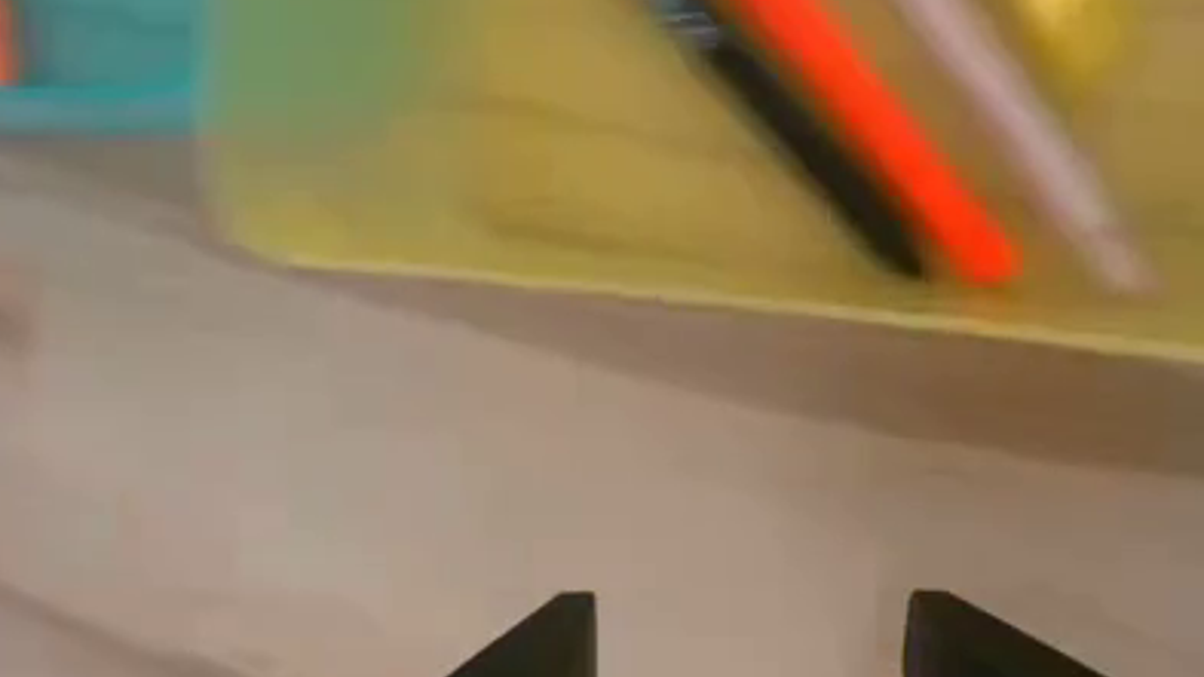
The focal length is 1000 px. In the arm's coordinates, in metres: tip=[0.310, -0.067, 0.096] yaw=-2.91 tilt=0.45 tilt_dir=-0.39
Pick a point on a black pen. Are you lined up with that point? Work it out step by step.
Black pen: pixel (859, 206)
Where the gripper would land: (914, 495)
Error right in the image ~ -0.011 m
Error up in the image ~ 0.059 m
Image right, in the arm's axes = (cos(yaw), sin(yaw)) = (cos(-2.91), sin(-2.91)) = (-0.973, -0.230)
Image up, in the arm's axes = (-sin(yaw), cos(yaw)) = (0.230, -0.973)
Move = error right * image right + error up * image up = -0.011 * (-0.973, -0.230) + 0.059 * (0.230, -0.973) = (0.024, -0.055) m
New position = tip + move = (0.310, -0.067) + (0.024, -0.055) = (0.334, -0.122) m
Length of the move = sqrt(0.024**2 + (-0.055)**2) = 0.060 m
Lined up (within 0.02 m)? 0.060 >= 0.02, so no
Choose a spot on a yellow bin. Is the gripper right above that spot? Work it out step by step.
Yellow bin: pixel (473, 130)
Where the gripper would land: (914, 495)
Error right in the image ~ -0.101 m
Error up in the image ~ 0.081 m
Image right, in the arm's axes = (cos(yaw), sin(yaw)) = (cos(-2.91), sin(-2.91)) = (-0.973, -0.230)
Image up, in the arm's axes = (-sin(yaw), cos(yaw)) = (0.230, -0.973)
Move = error right * image right + error up * image up = -0.101 * (-0.973, -0.230) + 0.081 * (0.230, -0.973) = (0.117, -0.056) m
New position = tip + move = (0.310, -0.067) + (0.117, -0.056) = (0.427, -0.123) m
Length of the move = sqrt(0.117**2 + (-0.056)**2) = 0.130 m
Lined up (within 0.02 m)? 0.130 >= 0.02, so no
